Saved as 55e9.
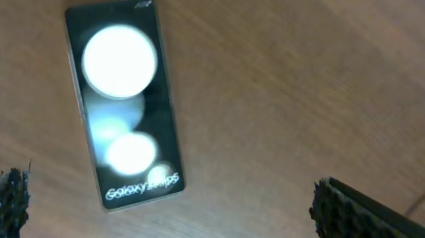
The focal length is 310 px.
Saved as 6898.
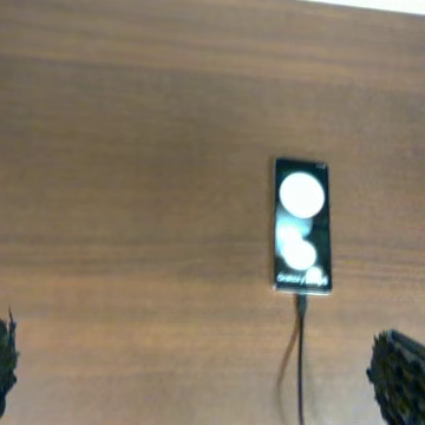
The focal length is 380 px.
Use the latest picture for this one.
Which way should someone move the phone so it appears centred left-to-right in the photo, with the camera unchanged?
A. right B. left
B. left
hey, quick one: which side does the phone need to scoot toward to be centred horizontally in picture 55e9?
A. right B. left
A. right
